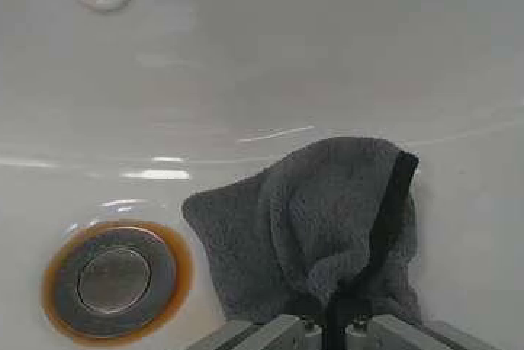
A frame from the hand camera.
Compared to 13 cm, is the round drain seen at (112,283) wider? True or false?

false

